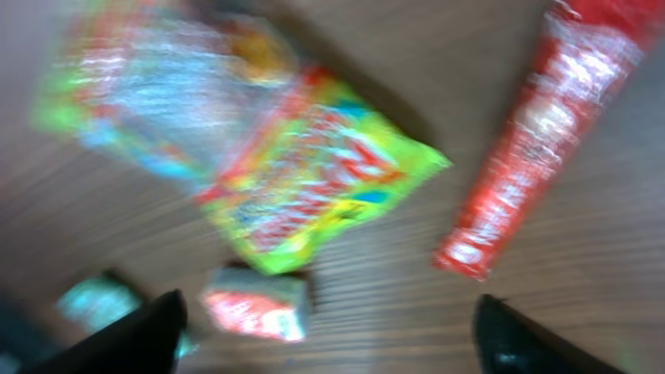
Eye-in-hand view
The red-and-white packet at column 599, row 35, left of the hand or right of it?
right
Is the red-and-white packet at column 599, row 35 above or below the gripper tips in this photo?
Above
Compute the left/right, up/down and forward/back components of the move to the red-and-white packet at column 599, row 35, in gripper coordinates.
Right 10.1 cm; up 7.0 cm; forward 6.6 cm
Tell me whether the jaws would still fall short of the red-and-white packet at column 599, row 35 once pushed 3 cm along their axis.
Yes
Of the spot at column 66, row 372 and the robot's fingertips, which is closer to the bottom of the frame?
The spot at column 66, row 372
